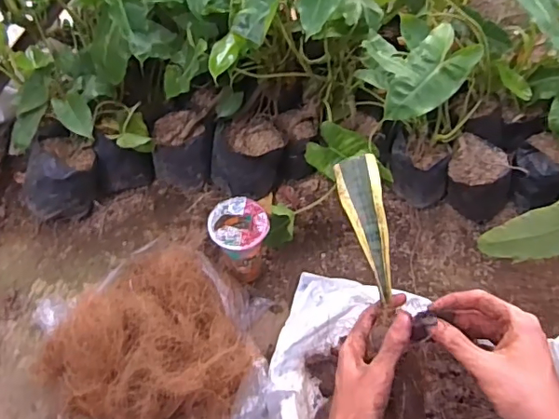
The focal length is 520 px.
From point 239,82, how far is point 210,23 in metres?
0.156

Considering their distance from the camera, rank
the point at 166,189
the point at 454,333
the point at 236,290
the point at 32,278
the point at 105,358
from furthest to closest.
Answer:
the point at 166,189 → the point at 32,278 → the point at 236,290 → the point at 105,358 → the point at 454,333

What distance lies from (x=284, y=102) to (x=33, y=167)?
47.2 centimetres

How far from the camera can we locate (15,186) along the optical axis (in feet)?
3.427

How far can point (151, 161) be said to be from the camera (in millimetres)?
994

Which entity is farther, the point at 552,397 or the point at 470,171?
the point at 470,171

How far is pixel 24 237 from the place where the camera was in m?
0.989

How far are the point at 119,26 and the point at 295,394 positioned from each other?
2.067ft

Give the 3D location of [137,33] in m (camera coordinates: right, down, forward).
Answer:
(-0.225, -0.280, 0.826)

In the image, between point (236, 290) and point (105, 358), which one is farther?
point (236, 290)

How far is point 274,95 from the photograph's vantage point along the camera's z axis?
949 mm

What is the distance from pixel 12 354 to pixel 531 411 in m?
0.808

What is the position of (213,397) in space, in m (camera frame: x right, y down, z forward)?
(-0.090, 0.256, 0.711)

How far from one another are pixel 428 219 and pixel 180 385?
546 mm

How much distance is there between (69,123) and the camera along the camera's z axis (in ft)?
2.715

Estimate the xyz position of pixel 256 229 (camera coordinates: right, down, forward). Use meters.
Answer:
(-0.035, 0.031, 0.800)

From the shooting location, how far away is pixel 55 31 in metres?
0.956

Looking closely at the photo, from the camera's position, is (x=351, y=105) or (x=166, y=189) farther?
(x=166, y=189)

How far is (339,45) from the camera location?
86.8 centimetres

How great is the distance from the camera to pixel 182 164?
0.956m

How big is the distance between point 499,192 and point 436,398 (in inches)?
15.06

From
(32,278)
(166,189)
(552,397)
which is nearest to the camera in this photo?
(552,397)

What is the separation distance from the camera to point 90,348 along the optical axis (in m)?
0.685
